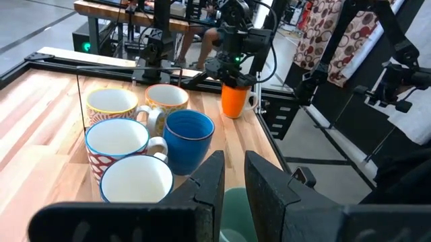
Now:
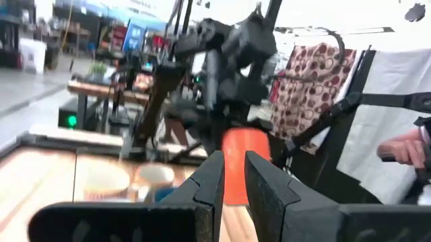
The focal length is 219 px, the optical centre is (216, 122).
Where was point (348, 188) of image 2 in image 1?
[373, 123]
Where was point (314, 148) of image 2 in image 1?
[342, 79]
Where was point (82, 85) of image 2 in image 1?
[89, 3]
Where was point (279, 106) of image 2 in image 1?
[308, 32]
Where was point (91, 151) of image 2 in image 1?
[102, 74]
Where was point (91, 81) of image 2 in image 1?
[100, 0]
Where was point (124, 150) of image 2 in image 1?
[137, 73]
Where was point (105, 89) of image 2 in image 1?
[115, 8]
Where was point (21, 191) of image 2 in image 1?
[35, 112]
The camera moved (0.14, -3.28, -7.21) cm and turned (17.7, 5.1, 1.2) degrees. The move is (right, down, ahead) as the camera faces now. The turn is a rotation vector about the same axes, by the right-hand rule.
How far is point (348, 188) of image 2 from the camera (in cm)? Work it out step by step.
In image 1: (373, 123)
Lens distortion: small
With the camera's turn undone = (373, 123) rotated by (-17.7, -5.1, -1.2) degrees = (352, 188)
Parallax in x = 352 - 348 = 4 px, too small to triangulate
Depth: about 233.9 cm
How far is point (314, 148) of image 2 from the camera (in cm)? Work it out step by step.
In image 1: (342, 79)
Lens distortion: small
With the camera's turn undone = (342, 79) rotated by (-17.7, -5.1, -1.2) degrees = (316, 145)
Parallax in y = 145 - 148 = -3 px, too small to triangulate
Depth: about 271.2 cm
